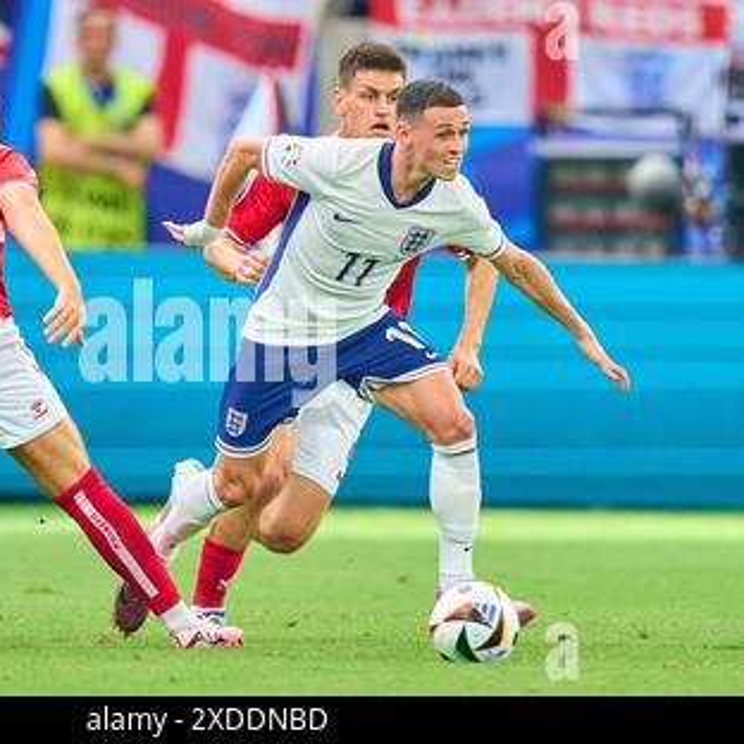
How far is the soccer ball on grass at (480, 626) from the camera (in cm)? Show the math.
Endpoints: (429, 622), (520, 622)
Real size ≈ 30.9 cm
Size in pixels = 520 - 429 = 91 px
Focal length ≈ 2860 px
Depth = focal length · real size / size in pixels = 2860 · 30.9 / 91 = 971.1 cm
